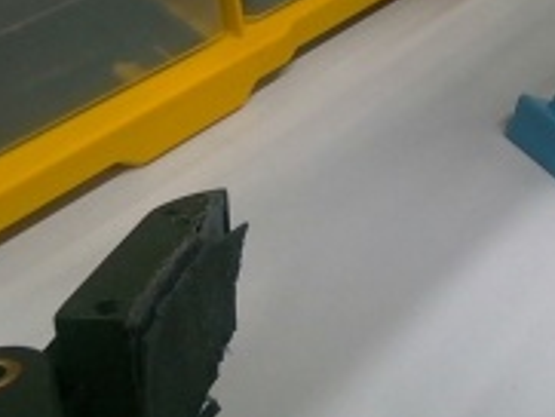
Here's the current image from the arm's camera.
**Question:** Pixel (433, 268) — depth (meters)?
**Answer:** 0.220 meters

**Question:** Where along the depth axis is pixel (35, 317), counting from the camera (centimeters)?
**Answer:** 22.5 centimeters

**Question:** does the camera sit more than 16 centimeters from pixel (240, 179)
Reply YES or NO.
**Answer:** YES

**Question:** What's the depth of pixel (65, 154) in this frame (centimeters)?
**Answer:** 23.8 centimeters

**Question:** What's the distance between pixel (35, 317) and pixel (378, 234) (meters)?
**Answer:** 0.114 meters

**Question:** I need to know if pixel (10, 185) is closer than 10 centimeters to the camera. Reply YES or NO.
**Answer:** NO

